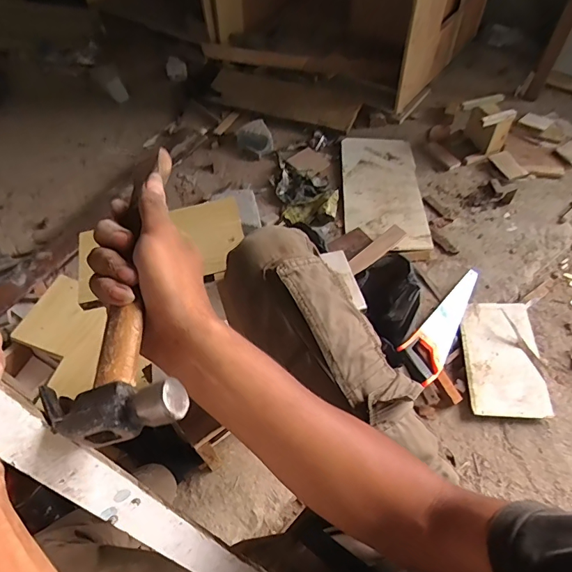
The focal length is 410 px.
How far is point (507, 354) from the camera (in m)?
1.11
